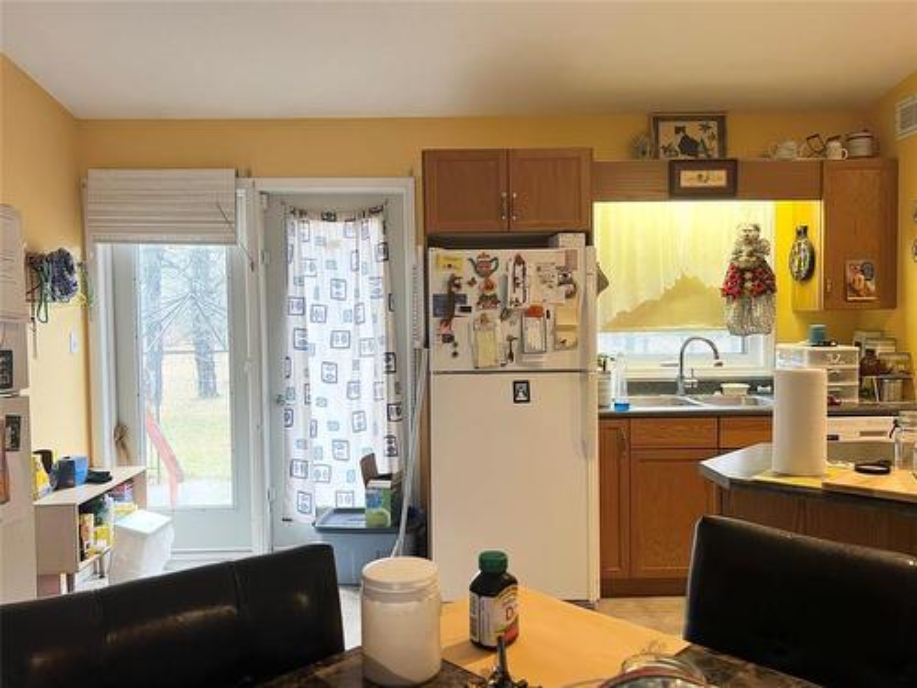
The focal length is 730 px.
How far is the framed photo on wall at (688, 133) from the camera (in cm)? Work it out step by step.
Edges: (651, 136), (726, 135)
True size ≈ 39.1 cm
Apparent size = √((726 - 651)² + (136 - 135)²) = 75 px
Distance = focal length × true size / apparent size = 730 × 39.1 / 75 = 380.6 cm
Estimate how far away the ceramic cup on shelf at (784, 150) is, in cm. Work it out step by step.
Edges: (772, 149), (800, 149)
True size ≈ 13.9 cm
Apparent size = 800 - 772 = 28 px
Distance = focal length × true size / apparent size = 730 × 13.9 / 28 = 362.4 cm
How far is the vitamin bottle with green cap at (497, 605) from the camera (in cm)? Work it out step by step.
Edges: (494, 549), (493, 650)
True size ≈ 16.2 cm
Apparent size = √((494 - 493)² + (650 - 549)²) = 101 px
Distance = focal length × true size / apparent size = 730 × 16.2 / 101 = 117.1 cm
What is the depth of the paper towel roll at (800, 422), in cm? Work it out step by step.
Edges: (799, 368), (799, 476)
True size ≈ 28.8 cm
Apparent size = 476 - 368 = 108 px
Distance = focal length × true size / apparent size = 730 × 28.8 / 108 = 194.7 cm
